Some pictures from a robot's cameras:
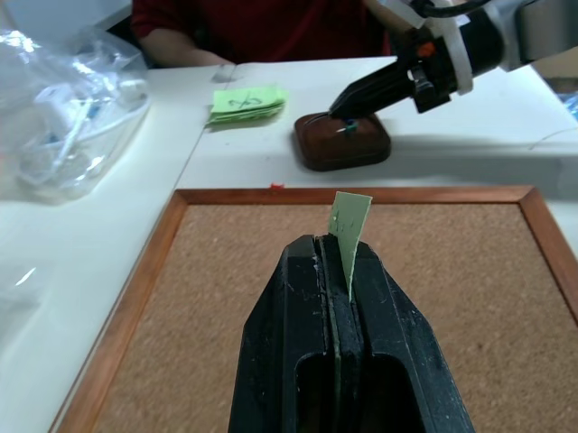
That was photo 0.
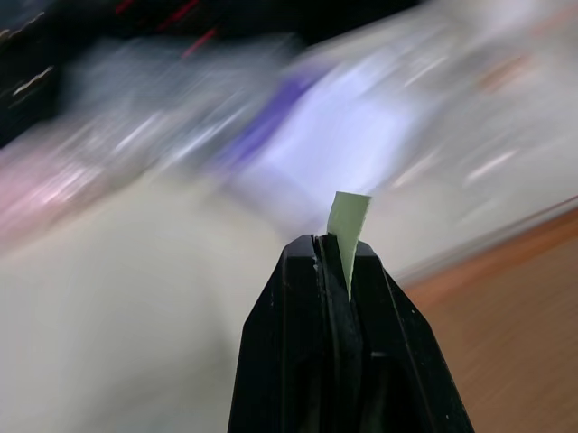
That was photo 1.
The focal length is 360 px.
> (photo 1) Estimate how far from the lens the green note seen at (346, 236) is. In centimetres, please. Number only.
7.8
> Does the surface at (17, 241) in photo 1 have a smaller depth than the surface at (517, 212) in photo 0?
No.
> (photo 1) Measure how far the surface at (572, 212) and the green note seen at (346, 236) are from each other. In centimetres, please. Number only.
26.1
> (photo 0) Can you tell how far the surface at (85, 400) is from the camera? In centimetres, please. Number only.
19.6
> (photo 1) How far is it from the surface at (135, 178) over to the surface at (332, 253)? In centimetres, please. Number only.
36.7
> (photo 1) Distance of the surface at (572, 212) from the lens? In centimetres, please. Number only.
25.4
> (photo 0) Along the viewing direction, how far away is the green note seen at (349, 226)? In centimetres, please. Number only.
8.1
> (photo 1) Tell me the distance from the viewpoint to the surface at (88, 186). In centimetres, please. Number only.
38.0
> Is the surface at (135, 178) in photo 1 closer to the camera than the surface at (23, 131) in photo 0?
No.
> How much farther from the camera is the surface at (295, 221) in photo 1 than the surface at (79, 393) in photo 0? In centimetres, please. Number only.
6.3
